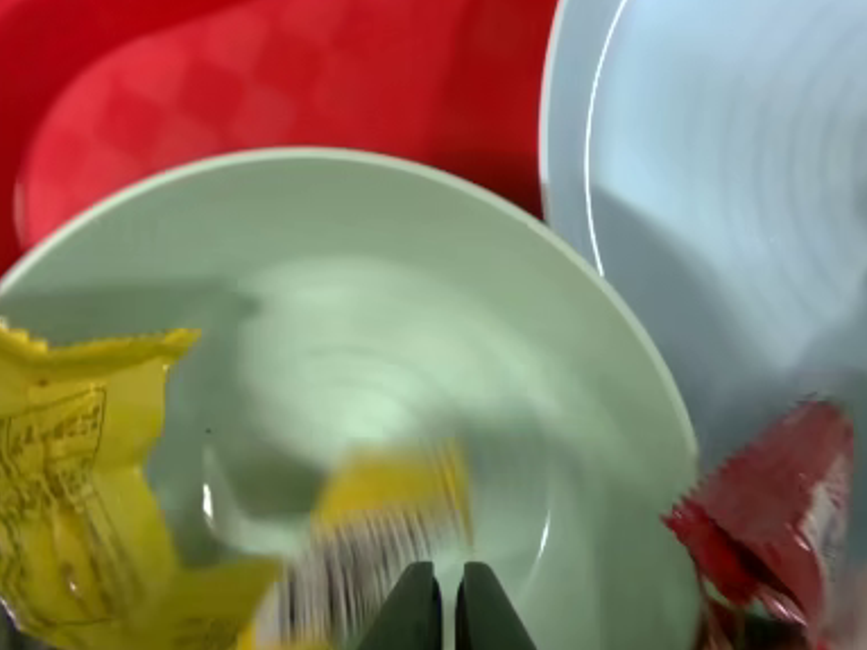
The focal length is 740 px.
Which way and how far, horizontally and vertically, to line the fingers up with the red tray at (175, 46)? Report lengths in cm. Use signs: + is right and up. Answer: -6, +6
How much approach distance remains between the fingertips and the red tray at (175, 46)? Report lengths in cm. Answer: 9
